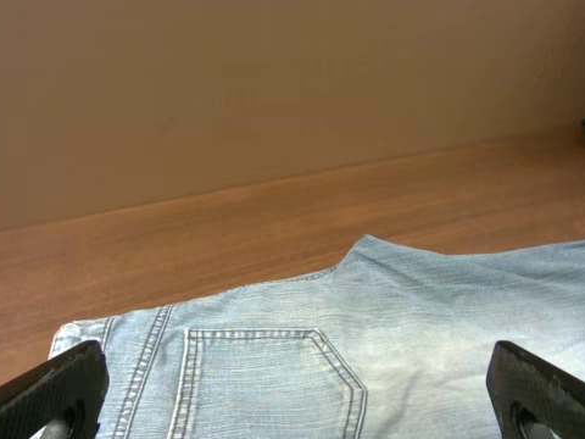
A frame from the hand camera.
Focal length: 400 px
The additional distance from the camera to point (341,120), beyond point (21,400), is 55.0 cm.
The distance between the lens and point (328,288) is 39.6 cm.
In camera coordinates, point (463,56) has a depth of 62.3 cm.
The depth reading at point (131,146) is 54.9 cm.
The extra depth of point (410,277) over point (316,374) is 9.2 cm.
